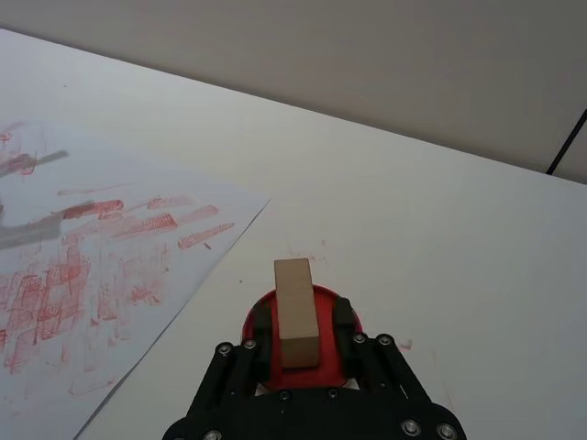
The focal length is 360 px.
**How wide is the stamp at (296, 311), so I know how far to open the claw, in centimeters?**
1.6

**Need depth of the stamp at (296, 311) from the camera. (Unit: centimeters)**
15.5

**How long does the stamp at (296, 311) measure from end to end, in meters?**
0.048

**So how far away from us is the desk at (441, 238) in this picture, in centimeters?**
25.5

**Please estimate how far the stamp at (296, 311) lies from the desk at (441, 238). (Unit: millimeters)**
147

